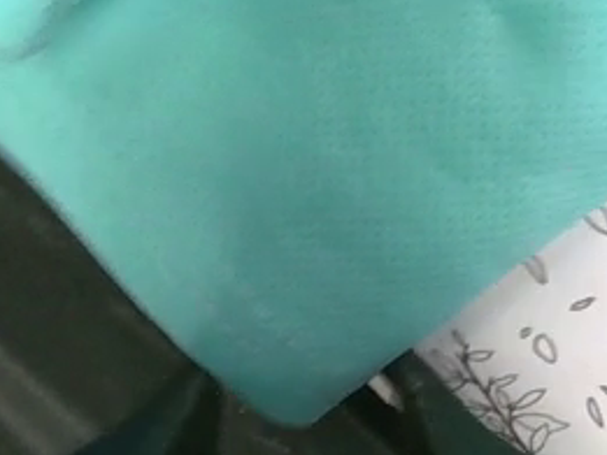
Is distance camera to the spot at x=556, y=38 smaller than 21cm?
yes
Is distance camera to the spot at x=417, y=326 smaller than 7cm?
no
Is distance camera to the spot at x=440, y=237 smaller than 30cm?
yes
